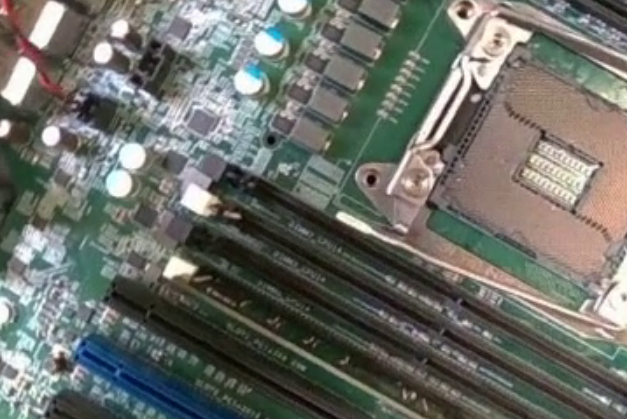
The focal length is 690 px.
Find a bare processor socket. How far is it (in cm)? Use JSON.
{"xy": [563, 170], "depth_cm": 20.3}
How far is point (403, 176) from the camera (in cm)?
20.1
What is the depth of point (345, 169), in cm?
20.8
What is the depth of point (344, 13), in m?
0.204
